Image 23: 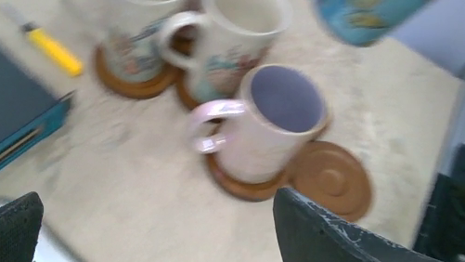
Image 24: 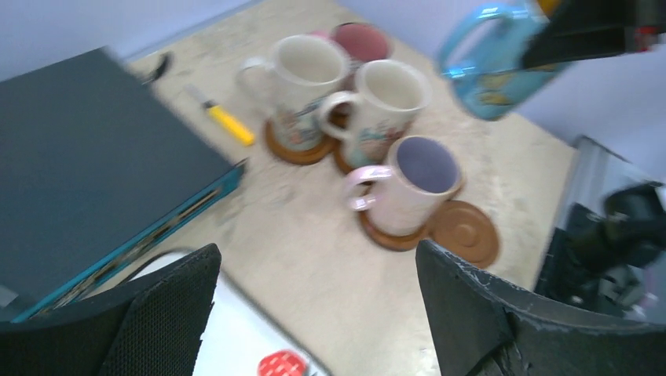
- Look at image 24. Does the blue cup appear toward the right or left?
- Right.
